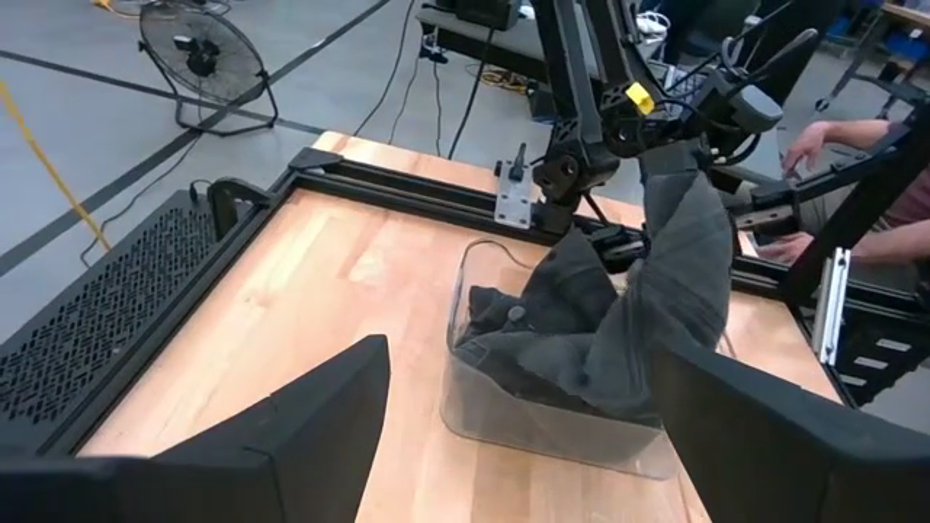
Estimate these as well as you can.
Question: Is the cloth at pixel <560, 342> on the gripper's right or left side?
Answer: Pretty sure it's right.

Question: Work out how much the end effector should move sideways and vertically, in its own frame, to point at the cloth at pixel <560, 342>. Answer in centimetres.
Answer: You'd move 6.0 cm to the right and 12.4 cm down.

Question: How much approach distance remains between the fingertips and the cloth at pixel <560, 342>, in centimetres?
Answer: 22.6 cm or so.

